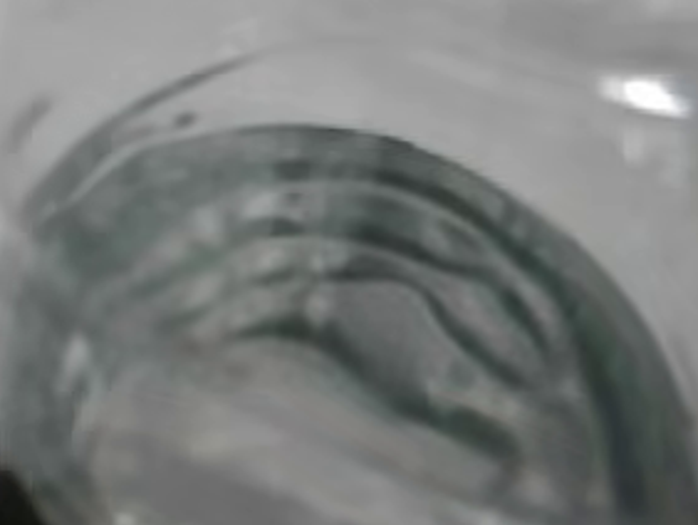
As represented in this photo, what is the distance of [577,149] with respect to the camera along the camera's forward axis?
34.8 centimetres

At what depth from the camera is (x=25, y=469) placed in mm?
105

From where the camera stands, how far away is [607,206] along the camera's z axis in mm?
326

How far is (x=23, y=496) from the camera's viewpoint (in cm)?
10.0
